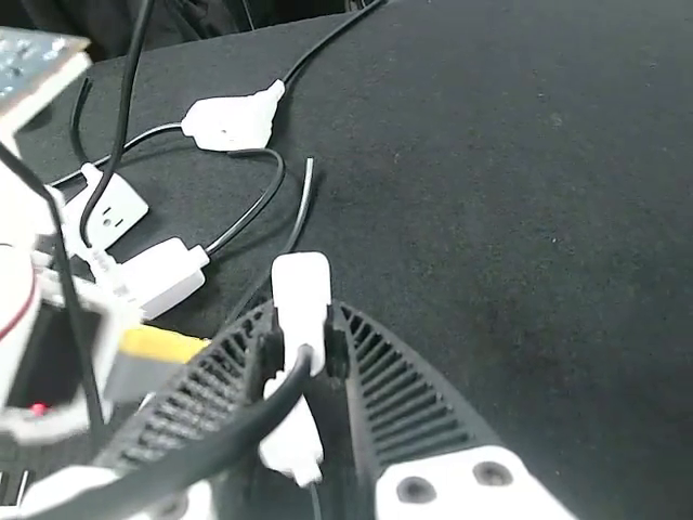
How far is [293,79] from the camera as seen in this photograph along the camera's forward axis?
14.13 inches

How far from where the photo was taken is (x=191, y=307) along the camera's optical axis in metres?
0.26

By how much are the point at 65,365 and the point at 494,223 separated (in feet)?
0.67

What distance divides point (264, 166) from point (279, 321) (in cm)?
20.4

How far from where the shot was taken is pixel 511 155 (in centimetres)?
28.2

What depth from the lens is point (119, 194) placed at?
0.944ft

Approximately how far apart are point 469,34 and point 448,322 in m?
0.23

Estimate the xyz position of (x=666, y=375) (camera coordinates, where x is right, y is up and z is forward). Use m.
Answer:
(0.134, -0.051, 0.203)

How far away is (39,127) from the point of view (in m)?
0.38

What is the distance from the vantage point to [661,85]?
0.29 metres

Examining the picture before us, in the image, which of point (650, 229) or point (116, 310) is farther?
point (650, 229)

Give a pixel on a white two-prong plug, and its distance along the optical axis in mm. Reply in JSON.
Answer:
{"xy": [300, 293], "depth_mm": 129}

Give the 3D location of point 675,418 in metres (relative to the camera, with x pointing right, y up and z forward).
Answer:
(0.131, -0.065, 0.193)

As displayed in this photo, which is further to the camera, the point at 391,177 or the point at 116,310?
the point at 391,177

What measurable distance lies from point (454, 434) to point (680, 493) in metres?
0.15

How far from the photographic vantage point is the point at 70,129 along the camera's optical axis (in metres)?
0.37

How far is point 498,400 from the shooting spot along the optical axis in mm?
209

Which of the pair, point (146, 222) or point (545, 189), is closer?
point (545, 189)
